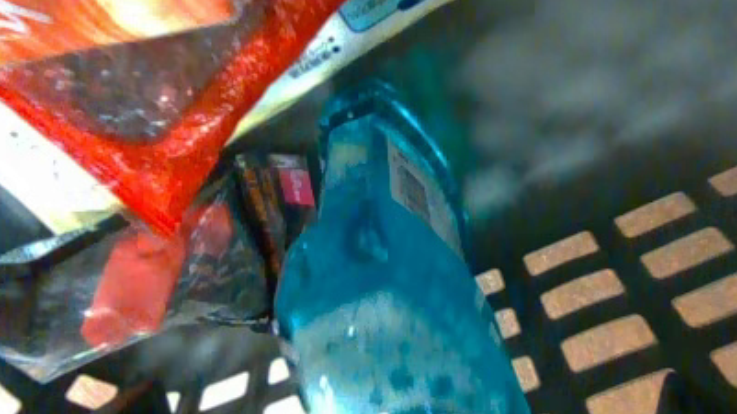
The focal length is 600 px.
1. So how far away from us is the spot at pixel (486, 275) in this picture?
Depth: 22.7 centimetres.
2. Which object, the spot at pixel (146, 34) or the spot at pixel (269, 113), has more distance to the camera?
That's the spot at pixel (269, 113).
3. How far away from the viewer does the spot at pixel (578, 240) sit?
Roughly 21.6 centimetres.
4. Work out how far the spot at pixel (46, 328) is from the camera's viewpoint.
Roughly 21.4 centimetres.
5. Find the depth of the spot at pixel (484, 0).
Approximately 20.2 centimetres.
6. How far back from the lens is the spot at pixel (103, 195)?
Roughly 21.4 centimetres.
